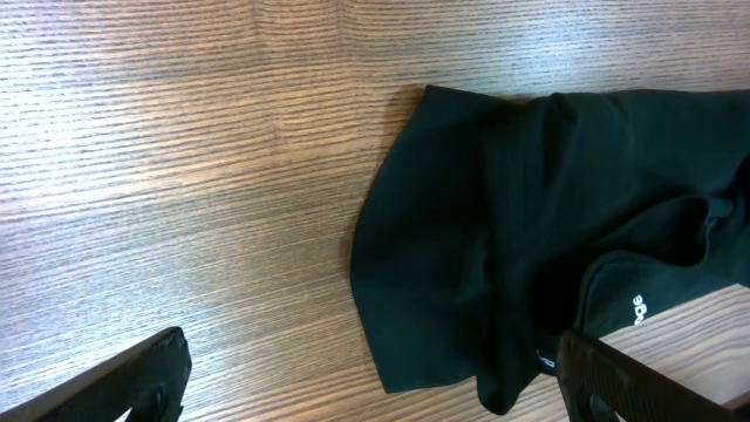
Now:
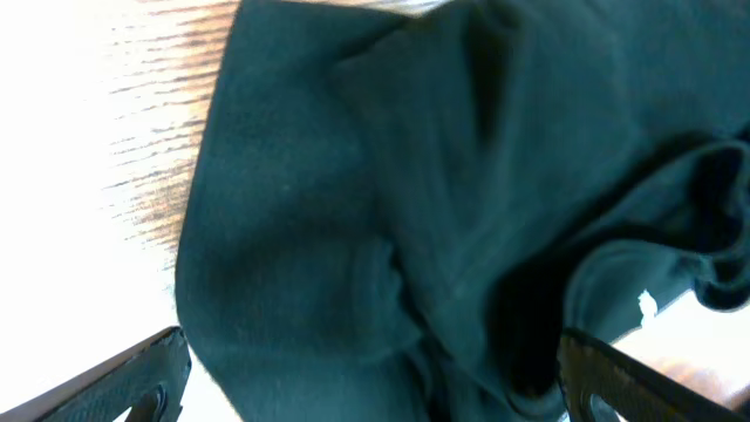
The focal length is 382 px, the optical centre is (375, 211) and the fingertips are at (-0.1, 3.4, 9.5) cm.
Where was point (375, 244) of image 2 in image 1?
[479, 228]
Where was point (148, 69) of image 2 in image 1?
[366, 116]
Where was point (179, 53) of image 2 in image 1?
[383, 109]
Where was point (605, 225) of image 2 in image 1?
[613, 239]
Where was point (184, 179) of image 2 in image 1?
[369, 178]
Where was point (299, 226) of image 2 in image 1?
[434, 214]
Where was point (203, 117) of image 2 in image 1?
[388, 145]
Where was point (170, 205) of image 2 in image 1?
[359, 192]
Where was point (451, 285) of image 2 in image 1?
[515, 260]
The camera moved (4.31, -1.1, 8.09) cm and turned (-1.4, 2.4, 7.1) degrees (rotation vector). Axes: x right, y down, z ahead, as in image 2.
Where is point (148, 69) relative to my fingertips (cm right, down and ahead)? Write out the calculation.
Match in image 1: (366, 116)
Lens distortion: small
With the camera's turn undone = (366, 116) rotated by (1.4, -2.4, -7.1) degrees = (338, 109)
Shift in x = 338 - 148 = 190 px
Pixels from centre = 338 - 375 = -37 px
Depth = (focal length × move right - pixels from centre × move ahead) / shift = (382 × 4.31 - (-37) × 8.09) / 190 = (1646.42 - (-299.33)) / 190 = 1945.75 / 190 = 10.2 cm
Right of the camera = (x - centre x) × depth / focal length = (148 - 375) × 10.2 / 382 = -6.1 cm
Down from the camera = (y - centre y) × depth / focal length = (69 - 211) × 10.2 / 382 = -3.8 cm
Offset = (right, down, depth) - fingertips = (-6.1, -3.8, 10.2) - (-0.1, 3.4, 9.5) = (-6.0, -7.2, 0.7) cm
Is that point where the fingertips would close? no
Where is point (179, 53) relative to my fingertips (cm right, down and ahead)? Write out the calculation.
Match in image 1: (383, 109)
Lens distortion: small
With the camera's turn undone = (383, 109) rotated by (1.4, -2.4, -7.1) degrees = (354, 100)
Shift in x = 354 - 179 = 175 px
Pixels from centre = 354 - 375 = -21 px
Depth = (focal length × move right - pixels from centre × move ahead) / shift = (382 × 4.31 - (-21) × 8.09) / 175 = (1646.42 - (-169.89)) / 175 = 1816.31 / 175 = 10.4 cm
Right of the camera = (x - centre x) × depth / focal length = (179 - 375) × 10.4 / 382 = -5.3 cm
Down from the camera = (y - centre y) × depth / focal length = (53 - 211) × 10.4 / 382 = -4.3 cm
Offset = (right, down, depth) - fingertips = (-5.3, -4.3, 10.4) - (-0.1, 3.4, 9.5) = (-5.2, -7.7, 0.9) cm
Is that point where the fingertips would close? no
